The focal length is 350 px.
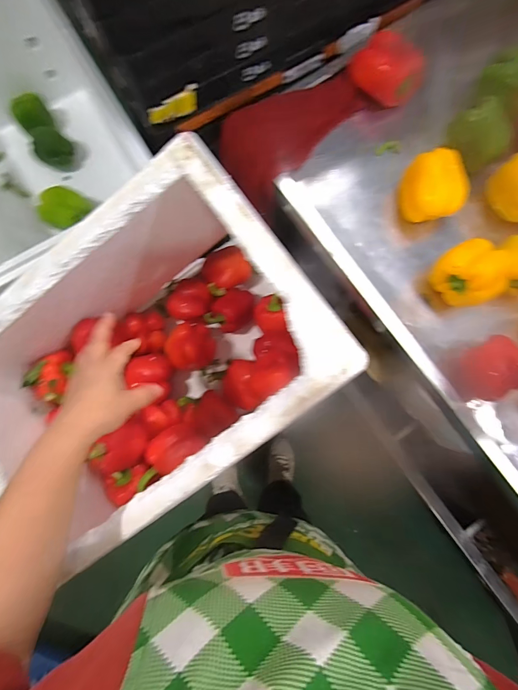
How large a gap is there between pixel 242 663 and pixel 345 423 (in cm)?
116.9

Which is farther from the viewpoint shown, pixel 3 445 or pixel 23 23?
pixel 23 23

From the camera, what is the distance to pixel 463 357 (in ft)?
1.719

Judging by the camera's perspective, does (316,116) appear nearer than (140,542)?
Yes

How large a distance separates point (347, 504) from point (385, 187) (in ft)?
3.698

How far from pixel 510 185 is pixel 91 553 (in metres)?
0.770

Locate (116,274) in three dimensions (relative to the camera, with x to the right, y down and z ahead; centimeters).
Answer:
(-23.5, -11.6, 57.5)

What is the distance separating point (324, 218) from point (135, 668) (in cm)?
57.9

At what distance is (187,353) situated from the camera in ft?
2.180

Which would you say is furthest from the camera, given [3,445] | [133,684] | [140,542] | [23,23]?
[140,542]

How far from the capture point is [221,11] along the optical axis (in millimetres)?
485

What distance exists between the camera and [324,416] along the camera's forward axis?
1334 millimetres

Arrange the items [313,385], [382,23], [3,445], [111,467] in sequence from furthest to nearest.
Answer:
[382,23] > [111,467] > [3,445] > [313,385]

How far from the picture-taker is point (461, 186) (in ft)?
1.751

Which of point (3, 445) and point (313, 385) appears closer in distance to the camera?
point (313, 385)

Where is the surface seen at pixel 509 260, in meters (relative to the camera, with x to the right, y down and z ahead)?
(0.365, -0.122, 0.507)

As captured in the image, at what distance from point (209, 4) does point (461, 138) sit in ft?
1.374

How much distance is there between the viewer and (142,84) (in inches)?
20.01

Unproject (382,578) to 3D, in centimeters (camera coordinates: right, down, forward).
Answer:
(43.6, 82.5, 123.1)

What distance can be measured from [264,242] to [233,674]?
36.6cm

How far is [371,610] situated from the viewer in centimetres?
24.6

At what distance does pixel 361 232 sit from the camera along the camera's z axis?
581mm

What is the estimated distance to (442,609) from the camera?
3.803 feet
